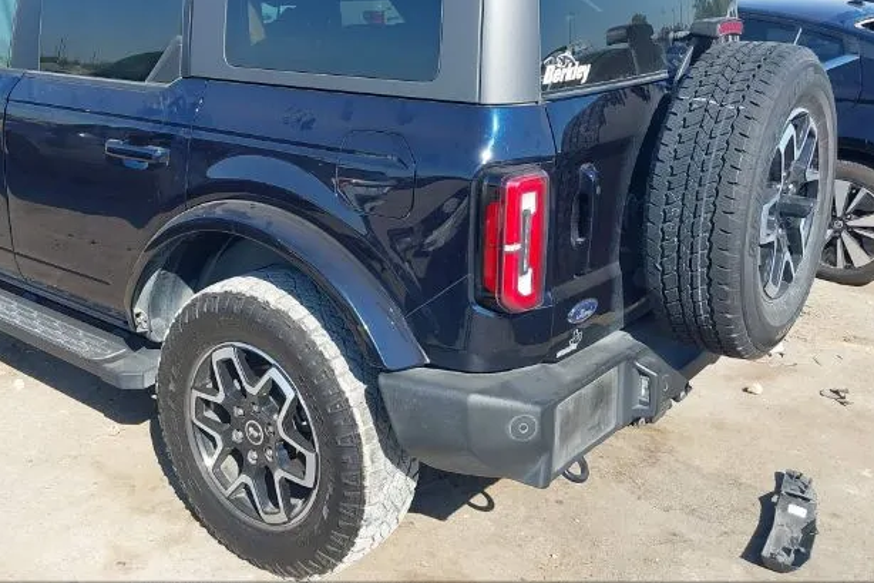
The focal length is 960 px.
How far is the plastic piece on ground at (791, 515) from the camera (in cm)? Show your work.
Edge pixels: (802, 472), (781, 572)
Real size ~ 31.8 cm
Size in the image = sqrt((802 - 781)**2 + (572 - 472)**2) = 102 px
Distance = focal length * real size / size in the image = 960 * 31.8 / 102 = 299.3 cm
